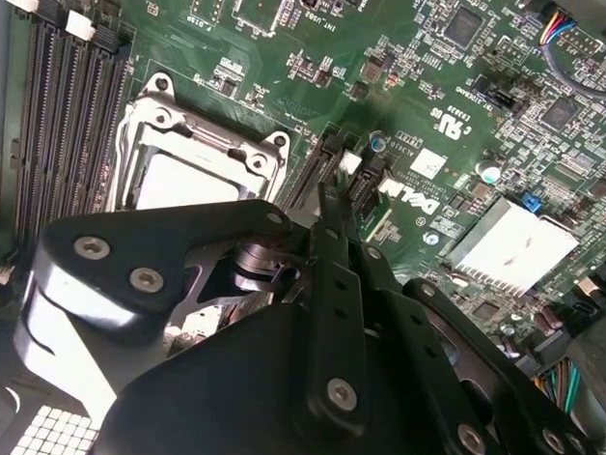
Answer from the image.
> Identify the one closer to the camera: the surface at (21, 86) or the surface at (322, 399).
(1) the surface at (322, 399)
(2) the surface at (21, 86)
(1) the surface at (322, 399)
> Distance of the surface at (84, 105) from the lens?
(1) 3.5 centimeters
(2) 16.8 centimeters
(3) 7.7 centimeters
(2) 16.8 centimeters
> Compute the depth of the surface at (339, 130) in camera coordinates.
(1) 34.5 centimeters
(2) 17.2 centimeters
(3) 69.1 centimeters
(2) 17.2 centimeters
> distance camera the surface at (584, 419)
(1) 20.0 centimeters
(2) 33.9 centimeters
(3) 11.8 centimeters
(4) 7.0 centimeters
(1) 20.0 centimeters
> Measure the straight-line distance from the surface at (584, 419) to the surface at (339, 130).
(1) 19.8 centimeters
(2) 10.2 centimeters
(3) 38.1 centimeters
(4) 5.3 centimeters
(1) 19.8 centimeters
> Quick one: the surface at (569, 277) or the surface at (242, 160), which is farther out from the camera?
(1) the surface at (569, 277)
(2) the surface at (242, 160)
(1) the surface at (569, 277)
